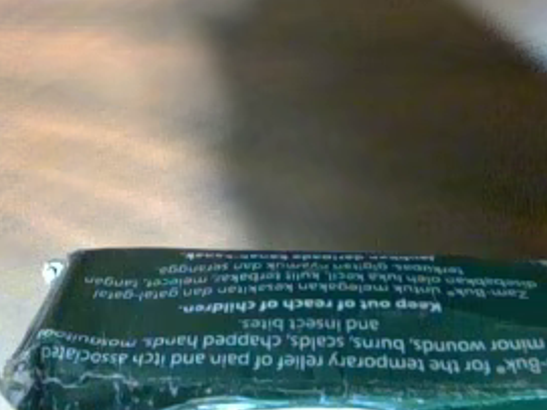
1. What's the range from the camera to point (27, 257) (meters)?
0.173 meters.
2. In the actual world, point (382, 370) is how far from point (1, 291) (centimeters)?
16.7 centimeters.
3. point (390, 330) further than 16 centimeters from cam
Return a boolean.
False
